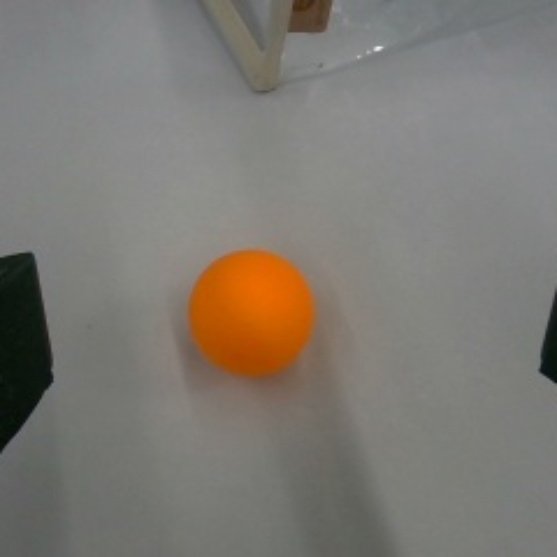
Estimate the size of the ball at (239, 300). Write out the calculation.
Real span ≈ 3.9 cm
Endpoints: (207, 268), (295, 357)
Span in the image = √((295 - 207)² + (357 - 268)²) = 125 px
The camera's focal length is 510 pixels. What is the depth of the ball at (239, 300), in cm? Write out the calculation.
Distance from the camera = focal length × real span / span in the image = 510 × 3.9 / 125 = 15.9 cm
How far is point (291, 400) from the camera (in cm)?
17.1
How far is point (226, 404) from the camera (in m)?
0.170
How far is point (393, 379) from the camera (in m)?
0.175
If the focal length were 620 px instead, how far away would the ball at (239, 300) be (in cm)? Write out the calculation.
Distance from the camera = focal length × real span / span in the image = 620 × 3.9 / 125 = 19.3 cm
